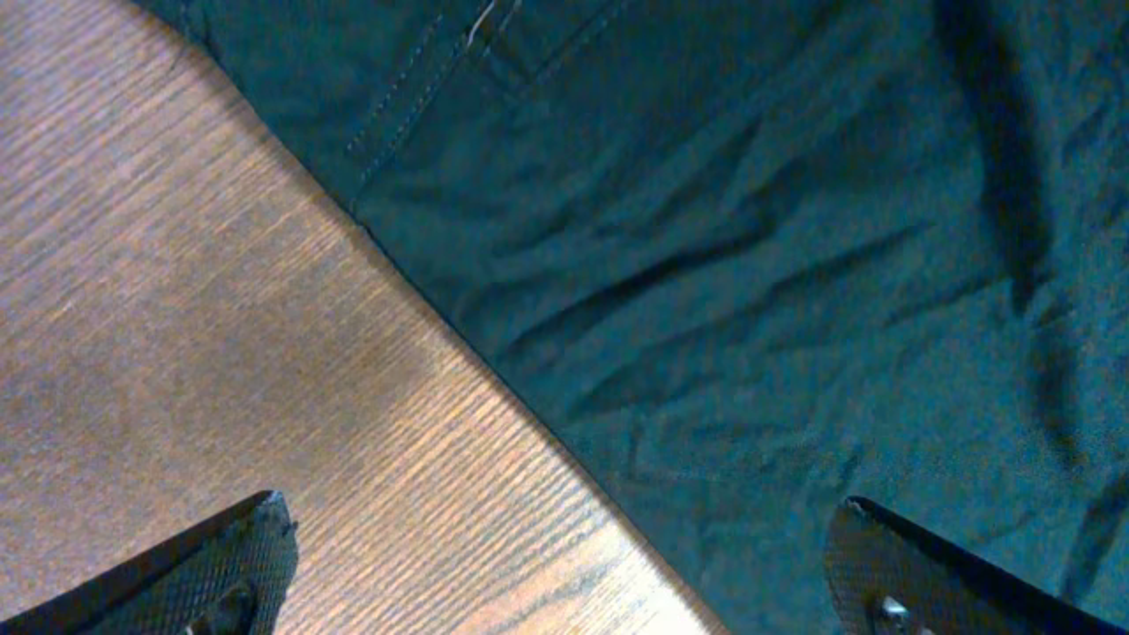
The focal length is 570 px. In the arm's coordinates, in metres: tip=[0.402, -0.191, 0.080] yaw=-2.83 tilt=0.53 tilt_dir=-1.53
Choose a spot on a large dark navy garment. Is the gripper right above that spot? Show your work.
Large dark navy garment: pixel (750, 214)
Where the gripper would land: (516, 446)
Error right in the image: about 0.084 m
Error up in the image: about 0.081 m
Image right, in the arm's axes = (cos(yaw), sin(yaw)) = (cos(-2.83), sin(-2.83)) = (-0.952, -0.307)
Image up, in the arm's axes = (-sin(yaw), cos(yaw)) = (0.307, -0.952)
Move = error right * image right + error up * image up = 0.084 * (-0.952, -0.307) + 0.081 * (0.307, -0.952) = (-0.055, -0.103) m
New position = tip + move = (0.402, -0.191) + (-0.055, -0.103) = (0.347, -0.294) m
Distance to move = sqrt((-0.055)^2 + (-0.103)^2) = 0.117 m
Lined up (within 0.02 m)? 0.117 >= 0.02, so no
